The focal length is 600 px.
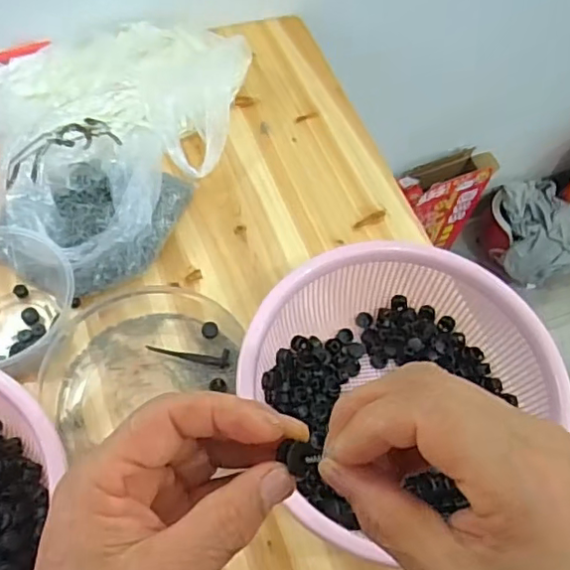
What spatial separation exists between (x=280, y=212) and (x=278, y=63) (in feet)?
0.798

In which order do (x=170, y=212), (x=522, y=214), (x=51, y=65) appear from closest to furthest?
(x=170, y=212) → (x=51, y=65) → (x=522, y=214)

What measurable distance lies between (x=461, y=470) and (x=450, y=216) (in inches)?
51.26

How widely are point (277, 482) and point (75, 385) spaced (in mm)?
417

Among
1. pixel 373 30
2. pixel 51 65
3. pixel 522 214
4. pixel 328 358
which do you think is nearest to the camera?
pixel 328 358

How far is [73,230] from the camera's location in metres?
0.667

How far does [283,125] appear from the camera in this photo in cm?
77.5

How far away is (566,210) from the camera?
1481 millimetres

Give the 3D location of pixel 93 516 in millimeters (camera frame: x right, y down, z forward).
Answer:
(-66, 80, 206)

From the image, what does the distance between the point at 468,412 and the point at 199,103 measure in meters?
0.591

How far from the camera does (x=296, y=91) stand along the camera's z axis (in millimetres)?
798

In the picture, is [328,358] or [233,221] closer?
[328,358]

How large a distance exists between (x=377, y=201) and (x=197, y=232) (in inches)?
8.79

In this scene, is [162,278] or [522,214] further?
[522,214]

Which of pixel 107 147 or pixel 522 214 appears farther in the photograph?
pixel 522 214

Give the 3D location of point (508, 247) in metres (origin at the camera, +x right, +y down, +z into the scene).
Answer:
(0.543, -0.090, 1.446)

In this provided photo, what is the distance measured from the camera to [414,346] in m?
0.607

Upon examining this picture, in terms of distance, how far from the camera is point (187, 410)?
22.5 centimetres

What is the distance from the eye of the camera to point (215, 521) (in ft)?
0.690

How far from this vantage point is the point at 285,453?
230mm

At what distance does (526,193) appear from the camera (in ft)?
4.888

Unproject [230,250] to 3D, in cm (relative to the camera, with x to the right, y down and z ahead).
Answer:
(-6.2, -3.9, 68.1)

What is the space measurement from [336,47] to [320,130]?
1.281m
